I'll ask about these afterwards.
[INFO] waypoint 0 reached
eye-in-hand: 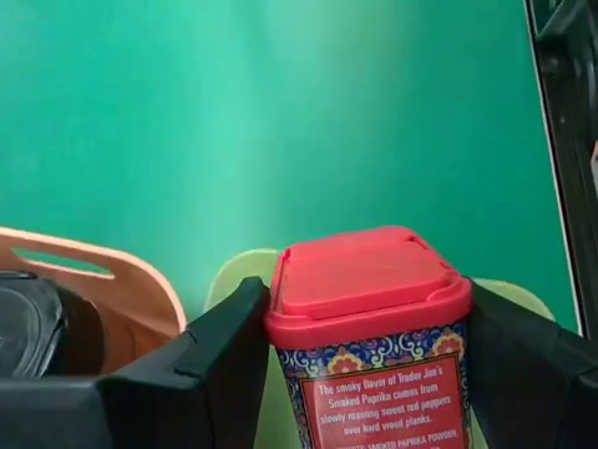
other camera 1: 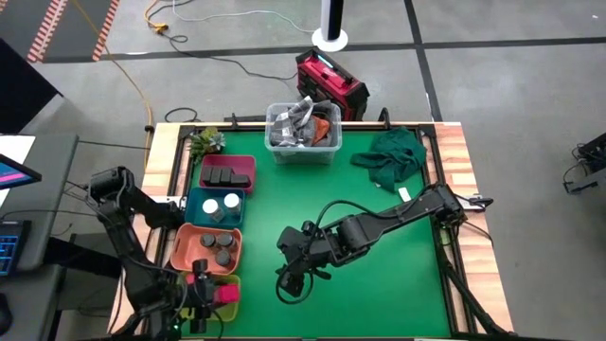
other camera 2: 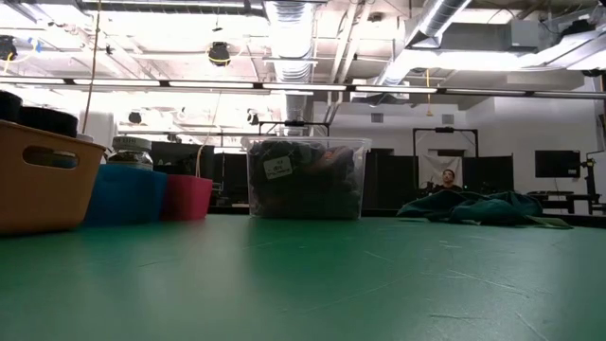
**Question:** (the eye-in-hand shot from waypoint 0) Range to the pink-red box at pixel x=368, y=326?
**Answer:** Somewhere near 0.082 metres.

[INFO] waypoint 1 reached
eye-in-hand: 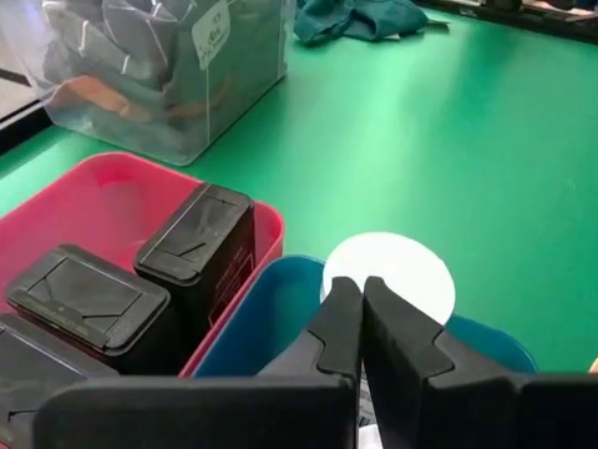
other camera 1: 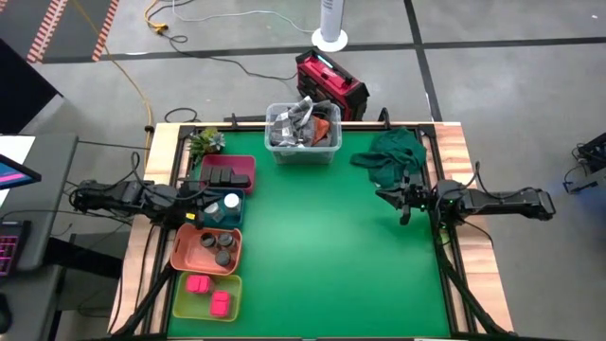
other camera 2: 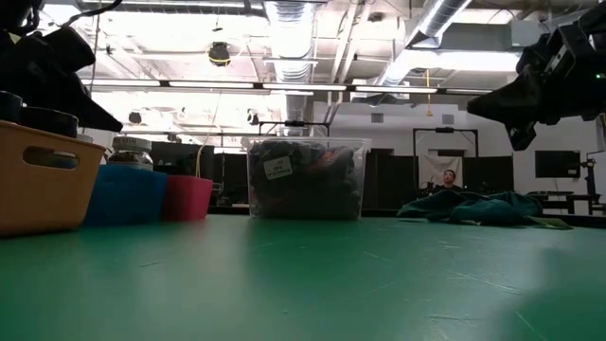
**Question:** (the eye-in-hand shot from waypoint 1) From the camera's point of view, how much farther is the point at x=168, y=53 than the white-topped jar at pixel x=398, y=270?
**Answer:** I'd say 0.141 metres.

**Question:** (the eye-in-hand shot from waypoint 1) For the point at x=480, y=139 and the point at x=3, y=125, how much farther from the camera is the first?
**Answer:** Close to 0.052 metres.

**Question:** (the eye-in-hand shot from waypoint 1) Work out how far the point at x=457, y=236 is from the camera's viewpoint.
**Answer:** 0.303 metres or so.

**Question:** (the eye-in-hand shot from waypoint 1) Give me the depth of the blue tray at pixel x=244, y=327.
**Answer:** It's 0.183 metres away.

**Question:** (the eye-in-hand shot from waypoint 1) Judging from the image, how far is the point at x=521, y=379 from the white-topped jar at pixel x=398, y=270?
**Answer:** Straight line: 0.097 metres.

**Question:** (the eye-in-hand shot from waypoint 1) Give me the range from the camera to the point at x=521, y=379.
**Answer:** 0.034 metres from the camera.

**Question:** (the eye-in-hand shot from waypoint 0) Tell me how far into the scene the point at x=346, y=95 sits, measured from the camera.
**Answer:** It's about 0.274 metres away.

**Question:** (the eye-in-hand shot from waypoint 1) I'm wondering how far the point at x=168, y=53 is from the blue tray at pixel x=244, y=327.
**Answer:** 0.192 metres

